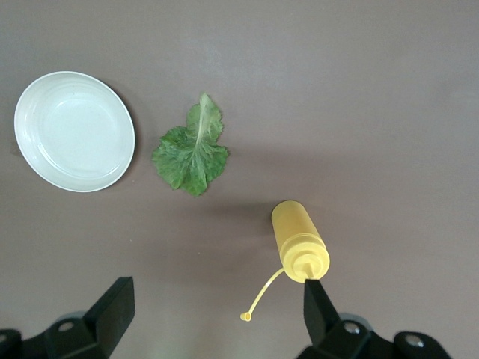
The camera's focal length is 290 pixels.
Left/right direction to push the leaf to the yellow squeeze bottle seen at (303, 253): right.
Vertical direction in the photo, the yellow squeeze bottle to the leaf: up.
